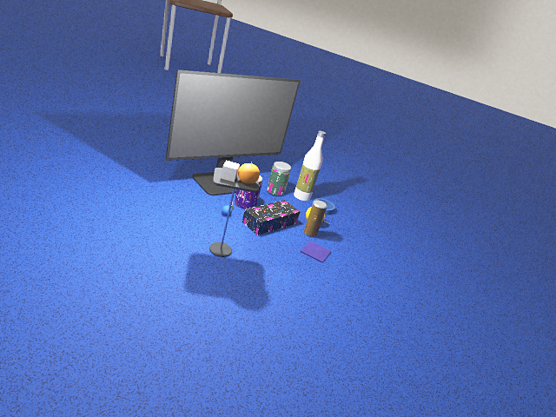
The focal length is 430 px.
How far are the tile at pixel (315, 251) and the box at pixel (270, 217) from each other? No need to be exact.

20 centimetres

The box at pixel (270, 217) is it farther from camera than the spot at pixel (298, 194)? (Y/N)

N

How far is the spot at pixel (201, 106) from the jar at pixel (279, 178)? No need to be exact.

44 centimetres

Which one is farther, camera-wise: the jar at pixel (279, 178) or the tile at pixel (315, 251)?

the jar

depth from camera for the bottle at pixel (310, 169)
No need to be exact.

178 centimetres

Camera distance of the spot at pixel (171, 158)? No need to be exact.

158 centimetres

Of the spot at pixel (7, 128) and the spot at pixel (222, 246), which is a longer way from the camera?

the spot at pixel (7, 128)

